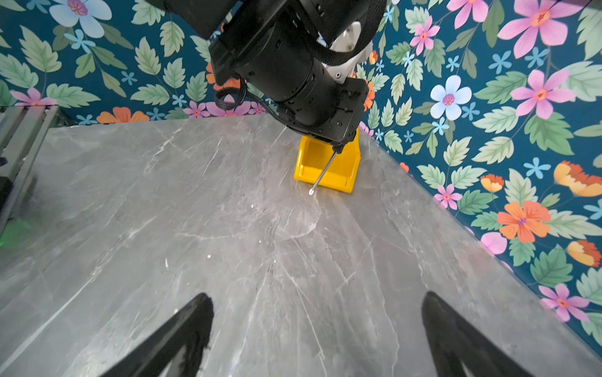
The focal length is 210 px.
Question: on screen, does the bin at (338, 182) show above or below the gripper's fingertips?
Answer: above

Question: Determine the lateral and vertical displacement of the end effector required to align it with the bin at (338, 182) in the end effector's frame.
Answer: right by 5.5cm and down by 10.2cm

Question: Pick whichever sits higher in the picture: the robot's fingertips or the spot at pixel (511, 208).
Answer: the spot at pixel (511, 208)

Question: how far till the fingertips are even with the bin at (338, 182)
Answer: roughly 31.0cm

